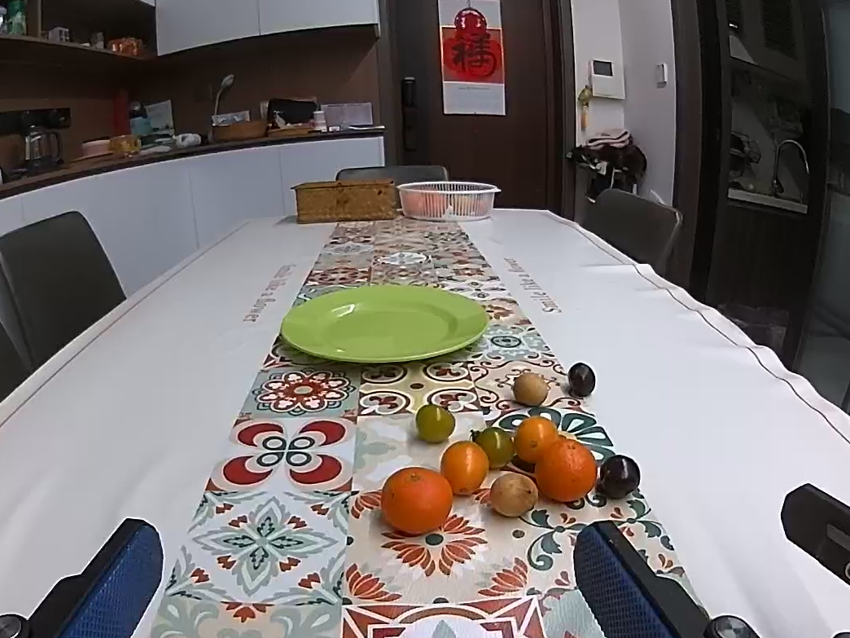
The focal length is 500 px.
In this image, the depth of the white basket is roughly 119 cm.
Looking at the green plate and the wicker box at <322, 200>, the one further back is the wicker box.
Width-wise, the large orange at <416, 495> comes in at 4 cm.
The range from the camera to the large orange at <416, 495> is 27 cm.
